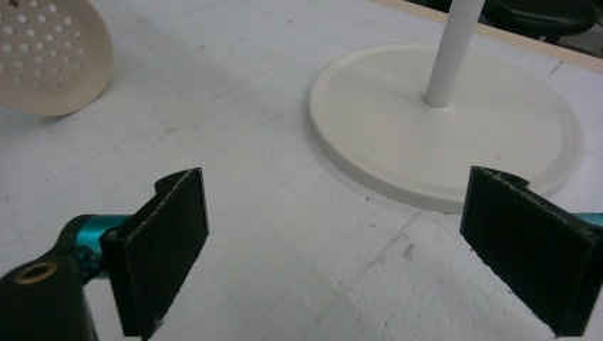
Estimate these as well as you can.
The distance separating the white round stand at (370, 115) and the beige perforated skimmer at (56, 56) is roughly 10.5 inches.
